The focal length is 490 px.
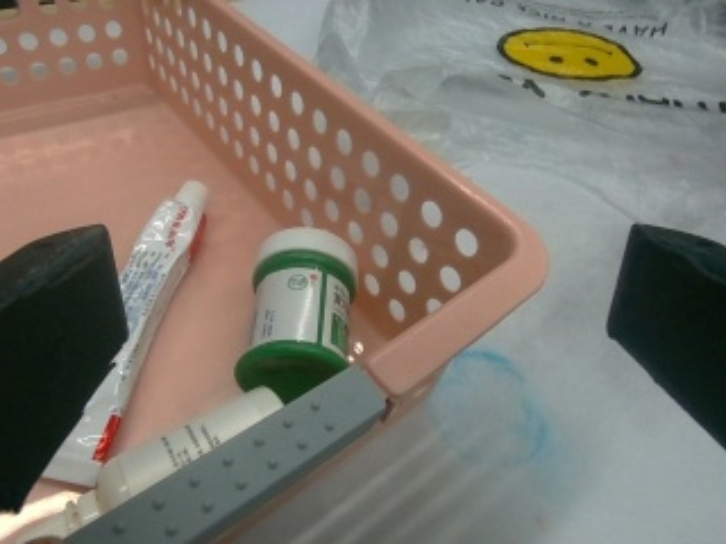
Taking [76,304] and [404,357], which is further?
[404,357]

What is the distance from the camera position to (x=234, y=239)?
23.0 centimetres

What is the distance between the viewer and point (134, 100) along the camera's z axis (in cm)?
29.6

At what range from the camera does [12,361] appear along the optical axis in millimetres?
58

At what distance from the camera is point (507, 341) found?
0.216 m

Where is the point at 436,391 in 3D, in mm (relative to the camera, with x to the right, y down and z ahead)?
(29, 47, 195)

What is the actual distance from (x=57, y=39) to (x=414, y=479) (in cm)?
28.9

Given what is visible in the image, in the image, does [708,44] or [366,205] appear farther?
[708,44]

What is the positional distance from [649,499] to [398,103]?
261mm

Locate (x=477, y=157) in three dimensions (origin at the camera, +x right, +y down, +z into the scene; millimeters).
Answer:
(70, -70, 305)

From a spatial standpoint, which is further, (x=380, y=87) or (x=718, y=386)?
(x=380, y=87)

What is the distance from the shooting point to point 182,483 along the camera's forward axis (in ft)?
0.259

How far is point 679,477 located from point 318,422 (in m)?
0.163

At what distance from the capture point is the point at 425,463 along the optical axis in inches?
6.86

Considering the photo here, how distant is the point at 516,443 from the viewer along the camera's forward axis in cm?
18.4

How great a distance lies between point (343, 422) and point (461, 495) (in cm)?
10.0

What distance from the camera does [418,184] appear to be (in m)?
0.156

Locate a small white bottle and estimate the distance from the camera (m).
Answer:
(191,445), 0.134 m
